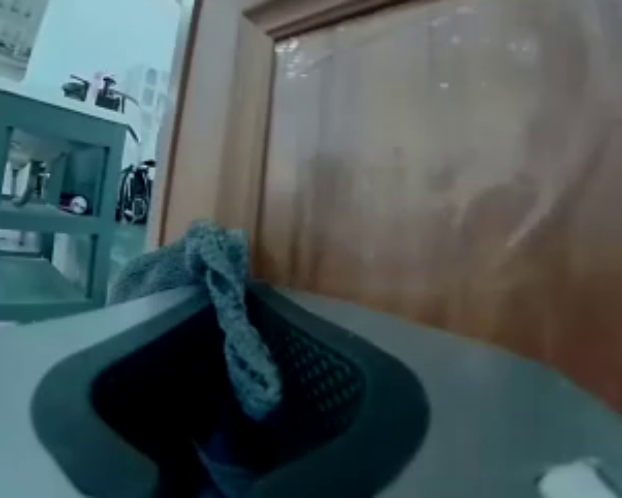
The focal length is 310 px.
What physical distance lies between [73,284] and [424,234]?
119.4 centimetres

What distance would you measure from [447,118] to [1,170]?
0.918 meters

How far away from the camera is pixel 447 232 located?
9.4cm

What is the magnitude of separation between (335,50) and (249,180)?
0.062 metres

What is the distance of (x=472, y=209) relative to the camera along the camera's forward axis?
0.089 m

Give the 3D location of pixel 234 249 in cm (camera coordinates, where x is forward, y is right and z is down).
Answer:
(9.9, -2.4, 0.1)

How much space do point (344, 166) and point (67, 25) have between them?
3.511 metres

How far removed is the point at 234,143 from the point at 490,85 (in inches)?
3.83

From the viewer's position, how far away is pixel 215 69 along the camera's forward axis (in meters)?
0.124

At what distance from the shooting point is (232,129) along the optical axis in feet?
0.404

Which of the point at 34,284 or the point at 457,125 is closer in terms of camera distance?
the point at 457,125

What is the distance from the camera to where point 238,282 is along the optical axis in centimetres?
9.2

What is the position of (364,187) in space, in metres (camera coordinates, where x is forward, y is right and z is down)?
(0.104, 0.018, -0.020)

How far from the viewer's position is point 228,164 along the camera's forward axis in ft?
0.413

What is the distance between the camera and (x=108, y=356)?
0.071m

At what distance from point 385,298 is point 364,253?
16 mm

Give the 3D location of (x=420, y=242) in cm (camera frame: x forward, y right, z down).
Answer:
(9.9, 3.4, -0.1)

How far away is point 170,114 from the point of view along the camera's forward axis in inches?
5.50

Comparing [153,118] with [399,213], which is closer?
[399,213]

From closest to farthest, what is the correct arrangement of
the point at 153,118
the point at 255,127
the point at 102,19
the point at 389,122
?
the point at 389,122, the point at 255,127, the point at 102,19, the point at 153,118

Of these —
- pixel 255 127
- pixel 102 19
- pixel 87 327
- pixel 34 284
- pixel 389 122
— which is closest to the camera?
pixel 87 327

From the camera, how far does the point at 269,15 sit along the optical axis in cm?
10.7
